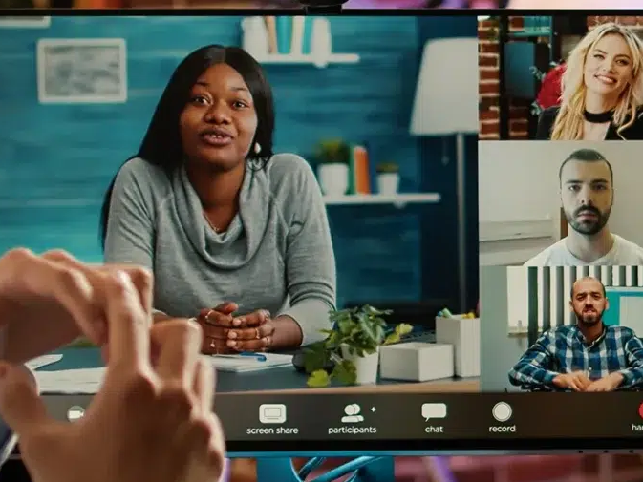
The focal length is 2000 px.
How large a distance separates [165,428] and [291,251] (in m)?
0.60

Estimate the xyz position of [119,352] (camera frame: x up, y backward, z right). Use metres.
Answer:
(-0.05, -0.99, -0.10)

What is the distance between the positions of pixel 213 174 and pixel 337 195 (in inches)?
3.9

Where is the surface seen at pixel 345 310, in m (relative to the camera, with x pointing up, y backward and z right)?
(-0.05, -1.57, 0.02)

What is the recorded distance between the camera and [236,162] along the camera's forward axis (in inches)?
61.5

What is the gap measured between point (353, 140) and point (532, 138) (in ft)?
0.47

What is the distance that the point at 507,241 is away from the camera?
1571 millimetres

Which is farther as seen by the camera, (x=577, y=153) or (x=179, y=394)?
(x=577, y=153)

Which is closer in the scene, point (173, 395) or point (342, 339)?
point (173, 395)

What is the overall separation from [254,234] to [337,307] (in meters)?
0.09

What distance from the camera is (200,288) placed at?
155 centimetres

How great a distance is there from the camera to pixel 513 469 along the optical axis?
3.89 meters

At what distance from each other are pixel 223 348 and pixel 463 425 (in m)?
0.20

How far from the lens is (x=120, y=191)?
5.15 ft

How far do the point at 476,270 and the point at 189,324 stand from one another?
0.60 metres

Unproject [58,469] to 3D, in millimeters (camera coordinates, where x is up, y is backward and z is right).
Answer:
(-108, -956, -124)

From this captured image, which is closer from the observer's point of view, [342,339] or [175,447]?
[175,447]

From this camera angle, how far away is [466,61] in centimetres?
158

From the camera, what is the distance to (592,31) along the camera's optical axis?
5.19 ft

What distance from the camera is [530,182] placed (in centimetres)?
157

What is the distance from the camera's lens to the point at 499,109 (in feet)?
5.17
